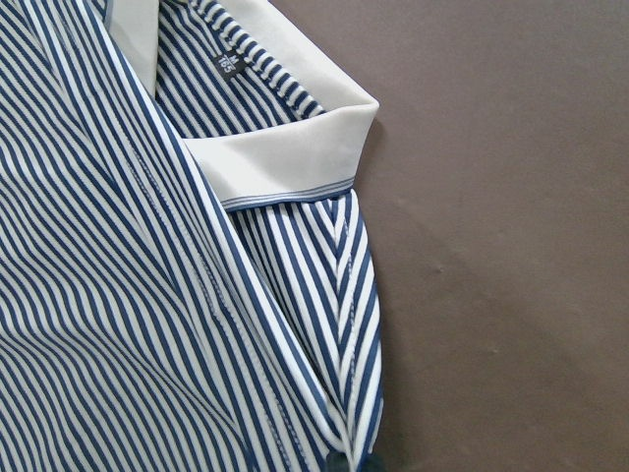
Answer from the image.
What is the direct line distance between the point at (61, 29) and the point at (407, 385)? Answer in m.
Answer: roughly 0.252 m
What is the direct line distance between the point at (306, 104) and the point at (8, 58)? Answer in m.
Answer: roughly 0.176 m
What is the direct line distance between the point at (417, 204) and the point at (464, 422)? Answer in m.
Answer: roughly 0.100 m
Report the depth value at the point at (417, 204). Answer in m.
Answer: roughly 0.216 m
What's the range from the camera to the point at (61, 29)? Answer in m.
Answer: roughly 0.239 m
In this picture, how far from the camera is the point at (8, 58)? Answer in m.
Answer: roughly 0.257 m
